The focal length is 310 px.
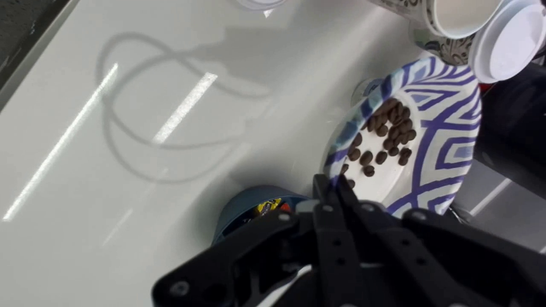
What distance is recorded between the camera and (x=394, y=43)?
0.420 metres

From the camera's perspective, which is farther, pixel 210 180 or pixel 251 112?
pixel 210 180

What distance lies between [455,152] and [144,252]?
0.408m

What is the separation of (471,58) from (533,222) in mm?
351

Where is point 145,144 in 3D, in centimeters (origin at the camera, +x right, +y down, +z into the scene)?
(-14.9, -1.3, 36.1)

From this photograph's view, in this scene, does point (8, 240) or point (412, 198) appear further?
point (8, 240)

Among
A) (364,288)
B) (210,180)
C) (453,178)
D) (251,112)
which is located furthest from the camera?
(210,180)

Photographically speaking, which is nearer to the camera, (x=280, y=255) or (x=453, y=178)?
(x=280, y=255)

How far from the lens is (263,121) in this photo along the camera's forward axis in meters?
0.405

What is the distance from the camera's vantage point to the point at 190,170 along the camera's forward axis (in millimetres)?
401

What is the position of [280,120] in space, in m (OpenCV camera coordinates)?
(0.008, -0.046, 0.415)

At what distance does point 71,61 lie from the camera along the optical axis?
11.50 inches

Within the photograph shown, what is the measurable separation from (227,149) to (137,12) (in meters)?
0.183

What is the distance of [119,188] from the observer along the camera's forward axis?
37.7cm

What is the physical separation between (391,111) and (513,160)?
0.894 feet

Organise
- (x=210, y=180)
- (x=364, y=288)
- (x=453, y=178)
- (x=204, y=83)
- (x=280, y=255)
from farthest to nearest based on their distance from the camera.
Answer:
(x=210, y=180), (x=204, y=83), (x=453, y=178), (x=280, y=255), (x=364, y=288)

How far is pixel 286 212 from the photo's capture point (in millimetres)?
123

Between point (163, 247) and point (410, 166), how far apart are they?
367mm

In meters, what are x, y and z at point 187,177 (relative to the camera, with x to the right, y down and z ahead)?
(-0.114, 0.028, 0.405)

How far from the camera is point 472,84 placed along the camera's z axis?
177mm

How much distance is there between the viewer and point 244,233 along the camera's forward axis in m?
0.110

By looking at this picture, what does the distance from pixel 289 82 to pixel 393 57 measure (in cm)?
15.7

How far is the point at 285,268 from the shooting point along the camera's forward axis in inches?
4.88
